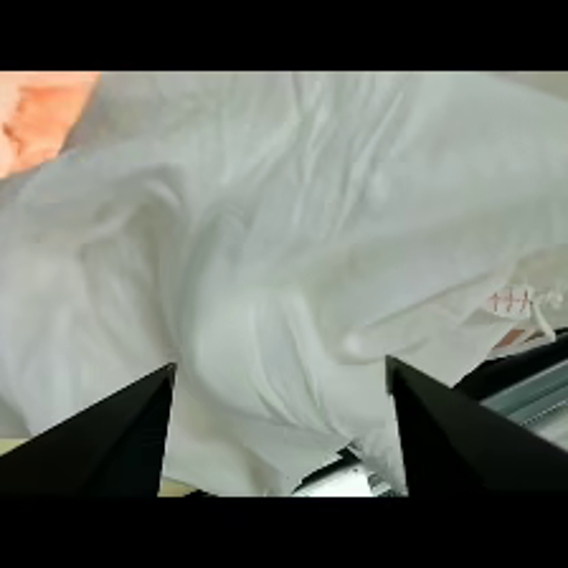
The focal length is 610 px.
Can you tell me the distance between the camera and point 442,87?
417 millimetres

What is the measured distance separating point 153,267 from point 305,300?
0.09 metres

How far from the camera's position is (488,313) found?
1.486 ft

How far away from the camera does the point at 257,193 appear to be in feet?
1.22

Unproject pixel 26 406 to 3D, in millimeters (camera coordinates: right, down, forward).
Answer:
(-129, 61, 331)

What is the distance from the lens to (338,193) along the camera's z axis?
1.292 feet

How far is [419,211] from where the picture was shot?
420mm

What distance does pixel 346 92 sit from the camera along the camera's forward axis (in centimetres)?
39.2

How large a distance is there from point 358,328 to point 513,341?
0.521 ft

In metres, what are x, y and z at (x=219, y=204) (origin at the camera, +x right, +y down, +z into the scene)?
(-0.027, -0.053, 0.362)

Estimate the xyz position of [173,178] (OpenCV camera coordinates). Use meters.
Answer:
(-0.053, -0.067, 0.354)

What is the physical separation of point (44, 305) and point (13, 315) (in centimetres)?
1.6

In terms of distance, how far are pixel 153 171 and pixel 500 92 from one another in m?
0.26

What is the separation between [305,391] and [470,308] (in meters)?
0.16

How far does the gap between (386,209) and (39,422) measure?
25.2 cm

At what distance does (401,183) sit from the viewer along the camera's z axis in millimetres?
410

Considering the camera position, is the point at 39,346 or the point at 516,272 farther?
the point at 516,272

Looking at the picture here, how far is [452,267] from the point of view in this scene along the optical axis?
42.5 centimetres

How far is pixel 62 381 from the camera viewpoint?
0.34 meters
